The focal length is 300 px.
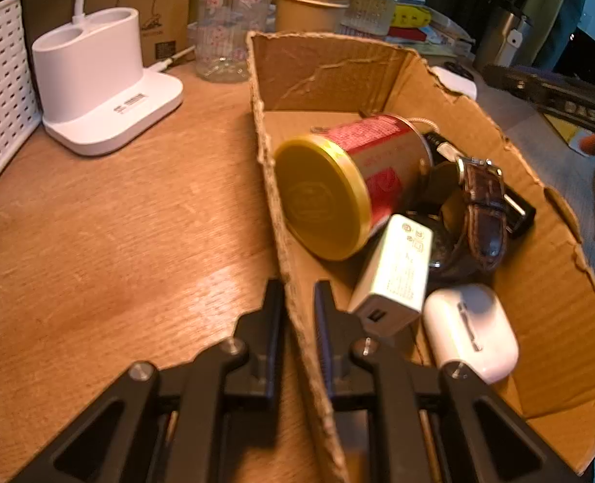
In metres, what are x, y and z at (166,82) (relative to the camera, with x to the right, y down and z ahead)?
(-0.105, -0.124, 0.195)

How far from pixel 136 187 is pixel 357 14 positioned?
25.9 cm

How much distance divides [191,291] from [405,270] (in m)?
0.09

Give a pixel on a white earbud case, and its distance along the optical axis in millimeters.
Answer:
(472, 334), 109 millimeters

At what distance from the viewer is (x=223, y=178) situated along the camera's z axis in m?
0.17

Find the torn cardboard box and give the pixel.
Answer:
(293, 289)

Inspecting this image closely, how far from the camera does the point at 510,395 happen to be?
0.11 m

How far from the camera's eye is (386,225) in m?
0.12

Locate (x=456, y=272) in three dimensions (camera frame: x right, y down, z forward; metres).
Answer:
(0.071, 0.015, 0.120)

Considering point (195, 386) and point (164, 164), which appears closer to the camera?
point (195, 386)

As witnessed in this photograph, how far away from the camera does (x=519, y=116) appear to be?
1.149 feet

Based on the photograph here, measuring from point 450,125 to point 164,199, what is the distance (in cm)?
18.0

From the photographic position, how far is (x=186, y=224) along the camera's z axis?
0.473ft

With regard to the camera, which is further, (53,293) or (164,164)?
(164,164)

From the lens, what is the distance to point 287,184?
12.9 centimetres

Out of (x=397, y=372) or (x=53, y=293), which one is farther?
(x=53, y=293)

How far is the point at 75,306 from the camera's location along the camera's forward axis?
0.11 meters

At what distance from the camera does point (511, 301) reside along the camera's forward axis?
0.419ft

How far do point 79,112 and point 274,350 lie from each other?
0.20 metres

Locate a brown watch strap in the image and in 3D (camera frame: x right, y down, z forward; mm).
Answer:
[484, 208], at (73, -11, 100)

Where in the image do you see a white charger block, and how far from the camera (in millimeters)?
(394, 275), 109 millimeters
